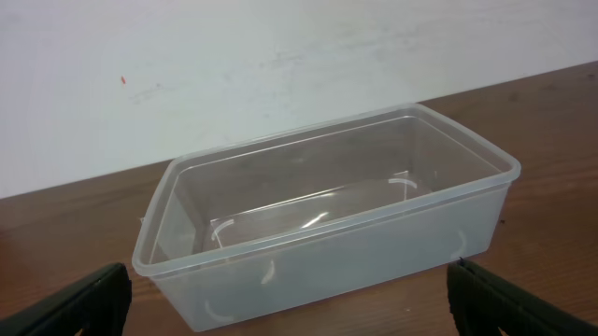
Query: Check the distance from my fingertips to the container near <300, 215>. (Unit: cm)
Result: 29.7 centimetres
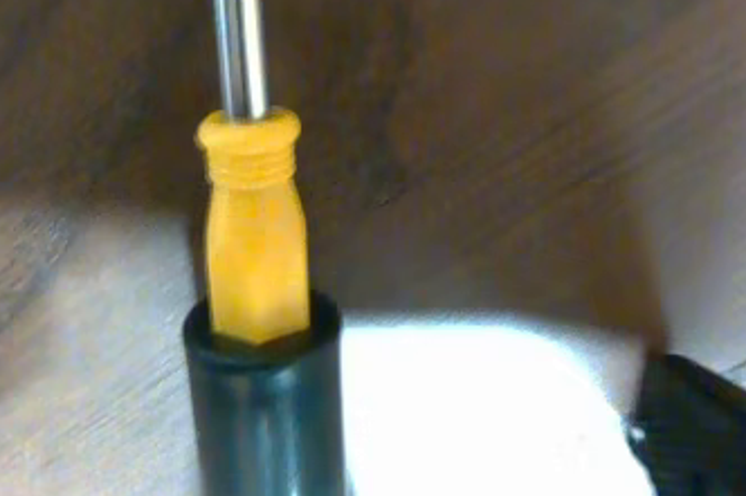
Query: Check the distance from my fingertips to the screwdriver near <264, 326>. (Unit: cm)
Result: 2.7 centimetres
